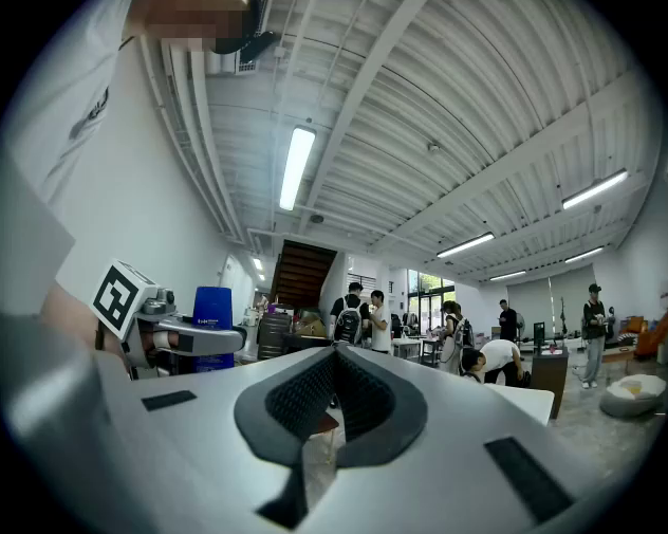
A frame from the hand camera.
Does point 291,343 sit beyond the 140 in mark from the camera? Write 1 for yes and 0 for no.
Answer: 0
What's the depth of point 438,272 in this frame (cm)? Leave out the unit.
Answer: 437.0
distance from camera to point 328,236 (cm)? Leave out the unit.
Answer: 326.4
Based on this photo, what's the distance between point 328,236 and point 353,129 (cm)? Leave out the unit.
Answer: 213.9
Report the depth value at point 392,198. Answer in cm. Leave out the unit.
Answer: 213.7
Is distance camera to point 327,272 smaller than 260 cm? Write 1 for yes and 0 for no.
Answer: 0
